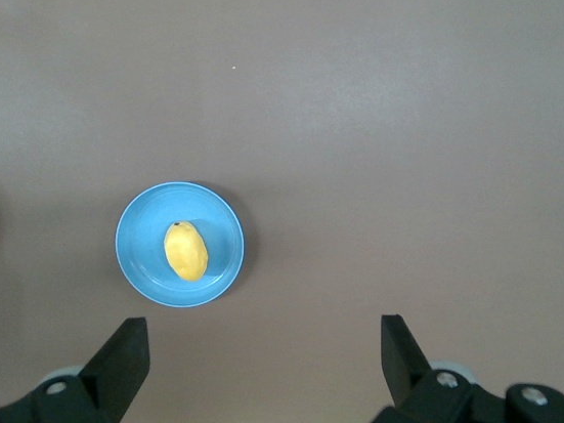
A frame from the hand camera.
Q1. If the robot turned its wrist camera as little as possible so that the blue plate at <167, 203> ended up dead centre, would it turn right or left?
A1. left

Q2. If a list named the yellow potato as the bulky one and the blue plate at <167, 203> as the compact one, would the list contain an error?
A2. yes

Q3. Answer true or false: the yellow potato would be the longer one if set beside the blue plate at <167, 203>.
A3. false

